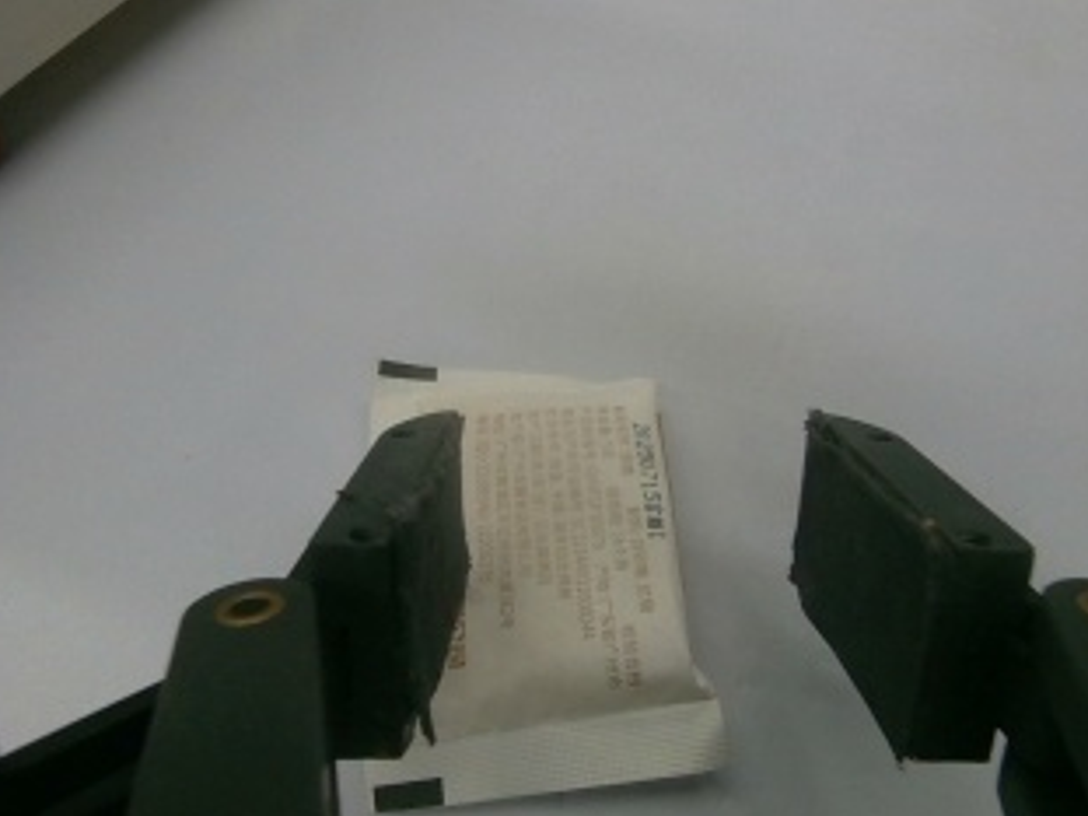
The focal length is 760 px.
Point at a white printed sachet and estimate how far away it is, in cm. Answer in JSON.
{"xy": [575, 705], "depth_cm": 10.5}
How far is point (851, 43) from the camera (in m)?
0.20
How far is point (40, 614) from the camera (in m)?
0.12
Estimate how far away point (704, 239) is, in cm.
16.3
